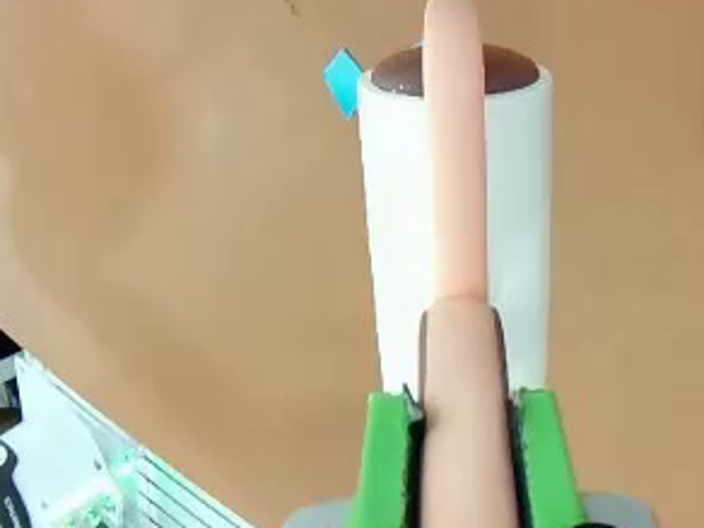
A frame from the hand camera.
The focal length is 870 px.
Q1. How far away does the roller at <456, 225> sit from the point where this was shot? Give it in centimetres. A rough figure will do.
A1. 17 centimetres.

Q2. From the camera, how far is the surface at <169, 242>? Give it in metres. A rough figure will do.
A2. 0.57 metres.

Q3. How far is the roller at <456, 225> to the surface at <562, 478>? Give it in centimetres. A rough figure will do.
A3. 6 centimetres.

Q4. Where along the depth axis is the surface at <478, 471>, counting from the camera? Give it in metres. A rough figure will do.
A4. 0.13 metres.

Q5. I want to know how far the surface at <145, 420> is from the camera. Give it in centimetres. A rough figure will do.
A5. 67 centimetres.

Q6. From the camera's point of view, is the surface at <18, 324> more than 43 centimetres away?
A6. Yes.

